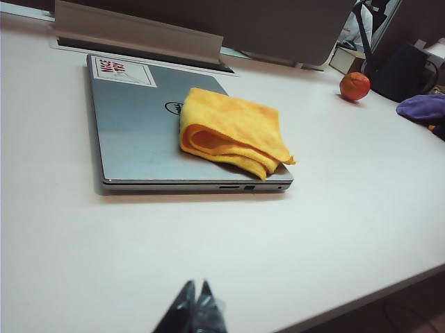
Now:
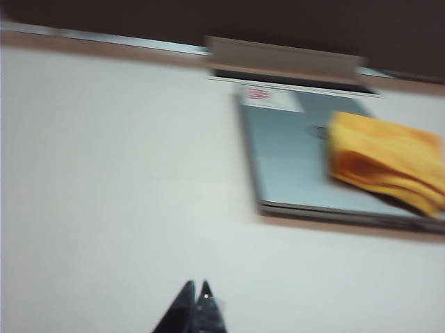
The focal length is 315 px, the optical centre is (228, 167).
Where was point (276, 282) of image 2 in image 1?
[117, 259]
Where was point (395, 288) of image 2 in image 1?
[233, 245]
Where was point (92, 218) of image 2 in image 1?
out of view
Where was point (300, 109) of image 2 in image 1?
[157, 85]
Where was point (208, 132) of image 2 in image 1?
[47, 107]
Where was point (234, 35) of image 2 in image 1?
[83, 0]
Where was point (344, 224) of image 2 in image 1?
[192, 194]
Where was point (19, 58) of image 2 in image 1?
out of view
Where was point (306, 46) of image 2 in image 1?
[165, 20]
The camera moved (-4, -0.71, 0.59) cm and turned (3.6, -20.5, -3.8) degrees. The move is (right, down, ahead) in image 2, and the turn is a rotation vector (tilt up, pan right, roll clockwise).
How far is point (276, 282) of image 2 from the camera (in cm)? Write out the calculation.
In image 1: (117, 259)
Lens distortion: small
Corrected for the turn = (117, 259) rotated by (-3.6, 20.5, 3.8) degrees = (227, 271)
Disparity in x = 227 - 276 = -49 px
Pixels from centre = 227 - 228 = -1 px
Depth = (focal length × move right - pixels from centre × move ahead) / disparity = (315 × (-4) - (-1) × 0.59) / (-49) = (-1260 - (-0.59)) / (-49) = -1259.41 / (-49) = 25.7 cm
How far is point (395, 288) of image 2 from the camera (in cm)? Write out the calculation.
In image 1: (233, 245)
Lens distortion: small
Corrected for the turn = (233, 245) rotated by (-3.6, 20.5, 3.8) degrees = (346, 277)
Disparity in x = 346 - 395 = -49 px
Pixels from centre = 346 - 228 = 118 px
Depth = (focal length × move right - pixels from centre × move ahead) / disparity = (315 × (-4) - 118 × 0.59) / (-49) = (-1260 - 69.62) / (-49) = -1329.62 / (-49) = 27.1 cm
